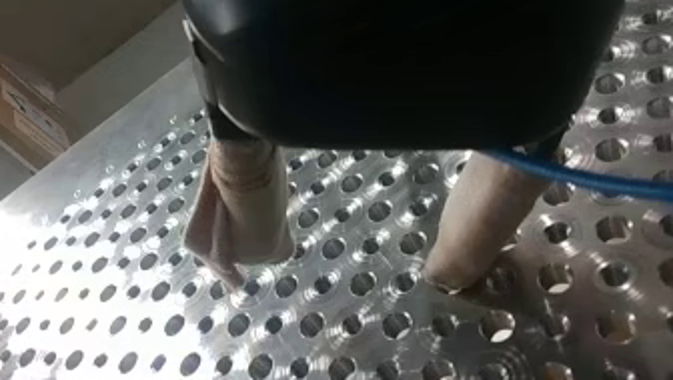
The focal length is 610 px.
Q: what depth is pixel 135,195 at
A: About 27.9 centimeters
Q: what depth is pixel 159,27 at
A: About 224.3 centimeters
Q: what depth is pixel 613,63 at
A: About 19.8 centimeters
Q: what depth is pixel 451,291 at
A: About 16.9 centimeters
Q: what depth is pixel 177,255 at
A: About 23.7 centimeters
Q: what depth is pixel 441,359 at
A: About 15.8 centimeters
